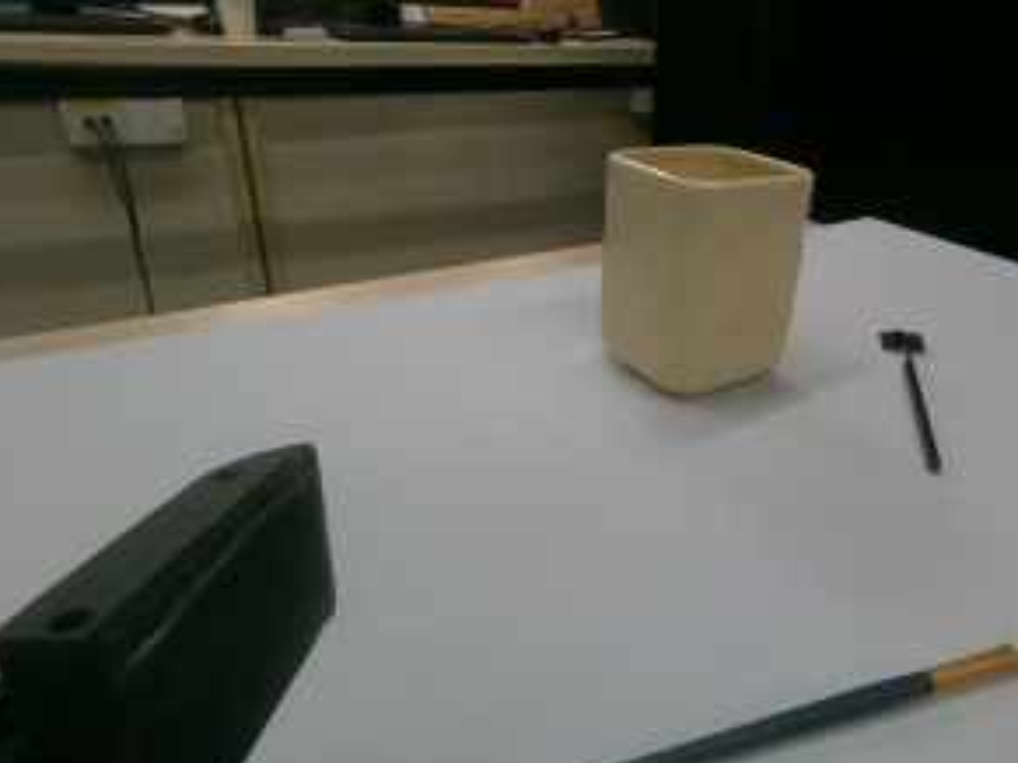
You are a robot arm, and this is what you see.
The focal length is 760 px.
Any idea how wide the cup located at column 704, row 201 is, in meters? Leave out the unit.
0.097
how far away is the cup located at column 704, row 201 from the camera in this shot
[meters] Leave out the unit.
0.333
